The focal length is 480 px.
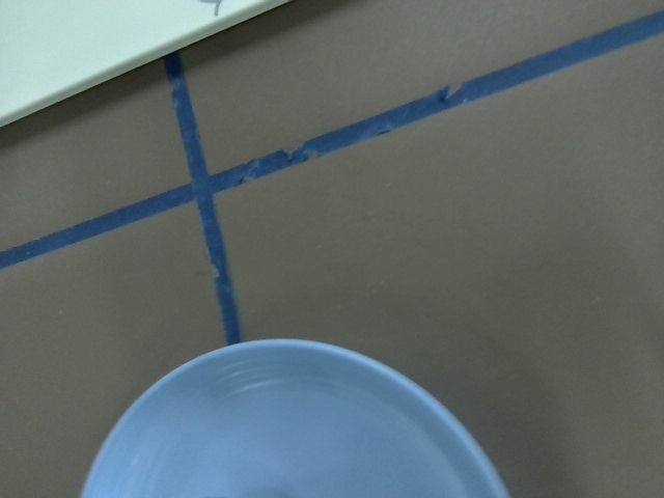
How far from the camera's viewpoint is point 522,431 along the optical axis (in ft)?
0.654

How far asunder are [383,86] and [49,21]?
0.681 ft

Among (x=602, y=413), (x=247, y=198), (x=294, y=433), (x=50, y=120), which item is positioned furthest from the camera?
(x=50, y=120)

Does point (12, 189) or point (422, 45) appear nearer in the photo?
point (422, 45)

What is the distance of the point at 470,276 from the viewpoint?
213 mm

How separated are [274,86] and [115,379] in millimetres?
173

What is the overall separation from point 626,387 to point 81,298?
0.874ft

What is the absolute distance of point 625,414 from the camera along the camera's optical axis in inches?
7.57

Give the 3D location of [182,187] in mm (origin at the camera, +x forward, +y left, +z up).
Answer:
(253, 80, 32)

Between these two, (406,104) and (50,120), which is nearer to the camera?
(406,104)

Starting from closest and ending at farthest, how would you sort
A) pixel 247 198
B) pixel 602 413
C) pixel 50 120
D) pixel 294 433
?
pixel 602 413 → pixel 294 433 → pixel 247 198 → pixel 50 120

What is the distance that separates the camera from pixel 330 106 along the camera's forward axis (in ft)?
0.780

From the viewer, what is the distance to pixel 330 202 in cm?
23.3

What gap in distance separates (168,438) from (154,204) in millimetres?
119

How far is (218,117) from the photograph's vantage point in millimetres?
252

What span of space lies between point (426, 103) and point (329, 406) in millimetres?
147

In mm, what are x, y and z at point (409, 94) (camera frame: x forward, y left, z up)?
(229, -36, 73)

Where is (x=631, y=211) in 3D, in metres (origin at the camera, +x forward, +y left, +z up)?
(0.200, -0.125, 0.015)

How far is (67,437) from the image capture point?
255mm

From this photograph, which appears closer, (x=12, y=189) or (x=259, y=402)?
(x=259, y=402)

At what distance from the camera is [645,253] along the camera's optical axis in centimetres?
19.7

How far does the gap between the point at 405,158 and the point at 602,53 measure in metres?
0.096

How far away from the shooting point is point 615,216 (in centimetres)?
20.2
